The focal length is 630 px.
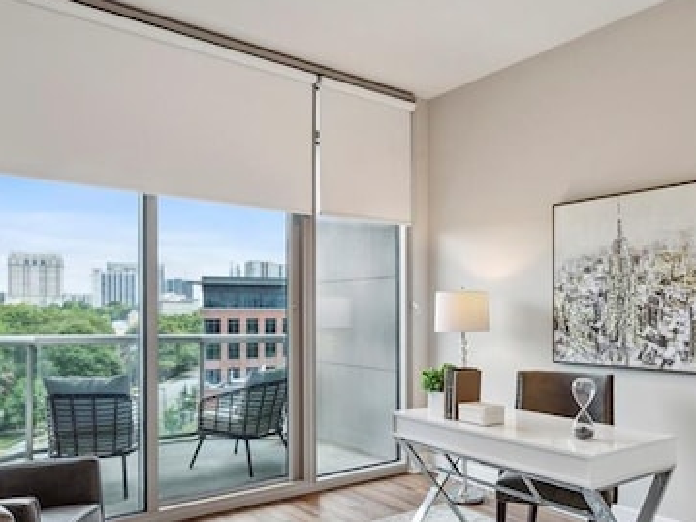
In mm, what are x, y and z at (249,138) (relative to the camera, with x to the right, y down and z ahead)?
(-583, -731, 3982)

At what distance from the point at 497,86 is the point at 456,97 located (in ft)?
1.37

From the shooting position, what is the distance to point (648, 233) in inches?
127

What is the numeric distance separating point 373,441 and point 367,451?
8cm

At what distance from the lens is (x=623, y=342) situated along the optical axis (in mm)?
3304

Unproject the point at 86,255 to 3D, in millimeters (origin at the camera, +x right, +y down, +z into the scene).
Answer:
(-1396, -19, 3584)

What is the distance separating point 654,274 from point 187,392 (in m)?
2.75

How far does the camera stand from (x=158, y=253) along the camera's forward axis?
374 cm

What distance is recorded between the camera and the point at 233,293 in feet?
13.1

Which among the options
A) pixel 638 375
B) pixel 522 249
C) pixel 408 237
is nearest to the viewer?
pixel 638 375

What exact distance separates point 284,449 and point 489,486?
1775 millimetres

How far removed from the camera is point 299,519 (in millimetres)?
3632

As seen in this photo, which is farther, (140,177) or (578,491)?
(140,177)

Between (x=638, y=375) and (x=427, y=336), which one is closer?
(x=638, y=375)

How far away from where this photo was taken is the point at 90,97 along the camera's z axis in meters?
3.48

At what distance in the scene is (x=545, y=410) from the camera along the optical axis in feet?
10.3

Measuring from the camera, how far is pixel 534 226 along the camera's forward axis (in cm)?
397

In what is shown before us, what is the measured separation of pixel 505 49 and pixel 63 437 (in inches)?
134

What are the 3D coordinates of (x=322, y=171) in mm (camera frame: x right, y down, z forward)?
(-152, -584, 4294)

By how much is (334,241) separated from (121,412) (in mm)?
1750

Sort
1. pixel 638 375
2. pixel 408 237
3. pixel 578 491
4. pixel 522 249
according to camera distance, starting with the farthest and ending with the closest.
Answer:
pixel 408 237 > pixel 522 249 > pixel 638 375 > pixel 578 491

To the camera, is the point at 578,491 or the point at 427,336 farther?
the point at 427,336

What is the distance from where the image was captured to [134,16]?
361 cm
